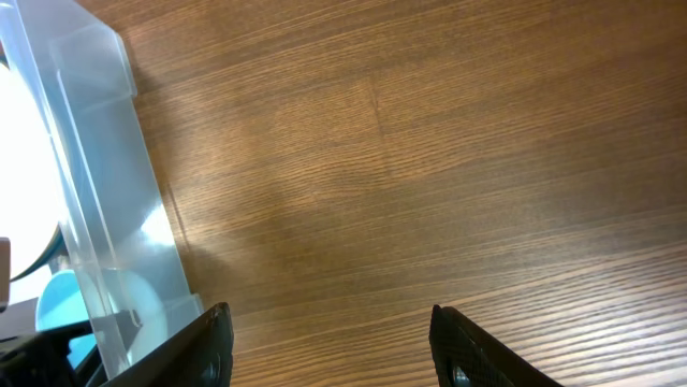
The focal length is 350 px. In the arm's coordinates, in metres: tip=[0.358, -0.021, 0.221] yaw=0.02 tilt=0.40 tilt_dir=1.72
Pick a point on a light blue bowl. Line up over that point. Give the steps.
Light blue bowl: pixel (60, 311)
Where the gripper would land: (355, 220)
Offset right in the picture ≈ -0.244 m
Offset up in the picture ≈ -0.071 m
Picture right, in the arm's axes = (cos(yaw), sin(yaw)) = (cos(0.02), sin(0.02)) = (1.000, 0.020)
Picture up, in the arm's axes = (-sin(yaw), cos(yaw)) = (-0.020, 1.000)
Move = offset right · picture right + offset up · picture up = -0.244 · (1.000, 0.020) + (-0.071) · (-0.020, 1.000) = (-0.243, -0.076) m
Target = tip + move = (0.358, -0.021) + (-0.243, -0.076) = (0.115, -0.097) m
Distance to move = √((-0.243)² + (-0.076)²) = 0.255 m
Lined up to begin with (within 0.02 m)? 0.255 ≥ 0.02, so no
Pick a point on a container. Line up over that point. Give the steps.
Container: pixel (66, 54)
Where the gripper would land: (355, 220)
Offset right in the picture ≈ -0.208 m
Offset up in the picture ≈ 0.129 m
Picture right, in the arm's axes = (cos(yaw), sin(yaw)) = (cos(0.02), sin(0.02)) = (1.000, 0.020)
Picture up, in the arm's axes = (-sin(yaw), cos(yaw)) = (-0.020, 1.000)
Move = offset right · picture right + offset up · picture up = -0.208 · (1.000, 0.020) + 0.129 · (-0.020, 1.000) = (-0.211, 0.125) m
Target = tip + move = (0.358, -0.021) + (-0.211, 0.125) = (0.147, 0.104) m
Distance to move = √((-0.211)² + 0.125²) = 0.245 m
Lined up to begin with (within 0.02 m)? 0.245 ≥ 0.02, so no
